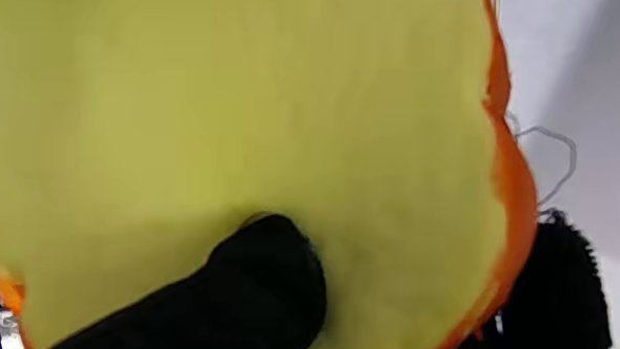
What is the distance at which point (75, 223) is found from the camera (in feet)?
0.399

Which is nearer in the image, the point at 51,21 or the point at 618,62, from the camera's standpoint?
the point at 51,21

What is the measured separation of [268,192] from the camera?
0.377 ft

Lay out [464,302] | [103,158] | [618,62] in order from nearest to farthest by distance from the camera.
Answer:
[464,302] < [103,158] < [618,62]

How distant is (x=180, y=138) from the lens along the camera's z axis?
11.9 cm

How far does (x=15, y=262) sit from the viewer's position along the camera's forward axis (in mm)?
123

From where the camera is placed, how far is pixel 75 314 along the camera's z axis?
0.119 metres

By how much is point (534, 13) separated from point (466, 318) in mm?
705

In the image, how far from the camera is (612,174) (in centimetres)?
60.3

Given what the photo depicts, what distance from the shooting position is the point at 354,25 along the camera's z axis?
0.367 feet

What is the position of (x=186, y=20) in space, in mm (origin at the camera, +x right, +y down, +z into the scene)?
(-24, -29, 120)

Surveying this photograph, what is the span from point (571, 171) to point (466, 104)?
617 millimetres

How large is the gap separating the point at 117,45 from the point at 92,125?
0.055 feet

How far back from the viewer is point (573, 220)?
63.9 centimetres

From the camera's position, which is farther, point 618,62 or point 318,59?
point 618,62

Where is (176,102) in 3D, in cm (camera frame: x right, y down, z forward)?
(-2.7, -1.4, 12.0)

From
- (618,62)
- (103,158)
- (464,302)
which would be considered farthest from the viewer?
(618,62)

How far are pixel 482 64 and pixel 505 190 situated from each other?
23mm

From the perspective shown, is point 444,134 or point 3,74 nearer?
point 444,134

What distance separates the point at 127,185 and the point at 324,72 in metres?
0.046

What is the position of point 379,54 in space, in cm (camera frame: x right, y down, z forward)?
(1.3, -2.1, 11.0)

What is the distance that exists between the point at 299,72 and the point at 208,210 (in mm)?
32

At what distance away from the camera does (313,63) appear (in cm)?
11.4
